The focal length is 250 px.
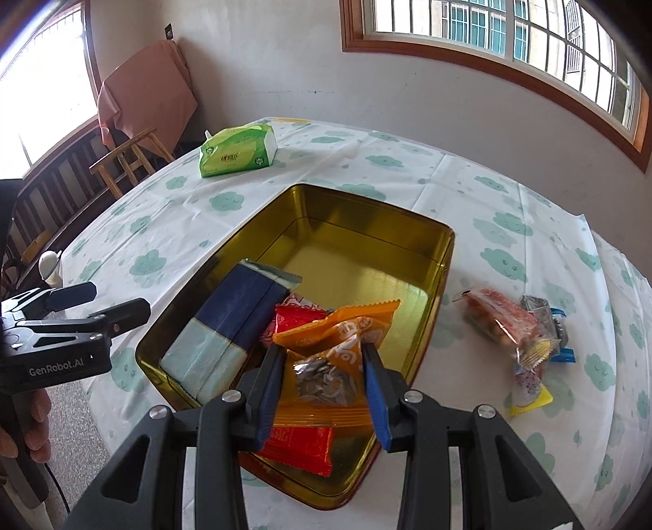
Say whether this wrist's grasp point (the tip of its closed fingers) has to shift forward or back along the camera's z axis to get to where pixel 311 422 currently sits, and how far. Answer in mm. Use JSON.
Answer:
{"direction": "back", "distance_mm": 24}

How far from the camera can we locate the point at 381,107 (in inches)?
38.06

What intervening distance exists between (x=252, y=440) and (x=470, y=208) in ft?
1.205

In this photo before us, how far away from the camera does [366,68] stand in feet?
2.798

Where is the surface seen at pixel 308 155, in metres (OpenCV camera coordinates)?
(-0.022, -0.228, 0.413)

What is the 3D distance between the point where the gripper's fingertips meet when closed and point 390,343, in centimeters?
8.7

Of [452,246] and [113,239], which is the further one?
[113,239]

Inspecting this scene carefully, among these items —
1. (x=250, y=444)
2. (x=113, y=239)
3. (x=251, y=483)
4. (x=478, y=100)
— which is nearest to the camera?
(x=250, y=444)

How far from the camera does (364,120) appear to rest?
1.066 m

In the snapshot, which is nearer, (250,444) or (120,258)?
(250,444)

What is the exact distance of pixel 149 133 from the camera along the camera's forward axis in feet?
2.816

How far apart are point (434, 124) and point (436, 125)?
11 mm

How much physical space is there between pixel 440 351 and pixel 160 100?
2374mm

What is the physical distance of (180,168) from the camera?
462mm

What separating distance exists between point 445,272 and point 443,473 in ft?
0.507

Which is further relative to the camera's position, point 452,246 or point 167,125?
point 167,125

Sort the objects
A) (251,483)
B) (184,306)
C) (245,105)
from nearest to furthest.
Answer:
(251,483), (184,306), (245,105)

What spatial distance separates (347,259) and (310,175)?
0.186 m

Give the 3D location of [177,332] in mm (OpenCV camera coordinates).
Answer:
(-116, 41, 177)

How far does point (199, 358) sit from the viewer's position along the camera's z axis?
0.153 m

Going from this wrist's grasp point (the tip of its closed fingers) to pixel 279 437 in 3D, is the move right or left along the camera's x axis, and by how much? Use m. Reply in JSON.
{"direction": "left", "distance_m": 0.026}

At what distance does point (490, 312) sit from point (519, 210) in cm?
26.7

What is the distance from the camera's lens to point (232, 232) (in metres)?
0.290

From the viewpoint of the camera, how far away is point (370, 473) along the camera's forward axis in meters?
0.133

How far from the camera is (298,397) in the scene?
0.348 feet

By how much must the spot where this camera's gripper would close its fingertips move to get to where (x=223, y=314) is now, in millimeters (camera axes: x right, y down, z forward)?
(-72, -13, 44)

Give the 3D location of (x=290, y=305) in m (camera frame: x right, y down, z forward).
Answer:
(-0.021, 0.016, 0.173)
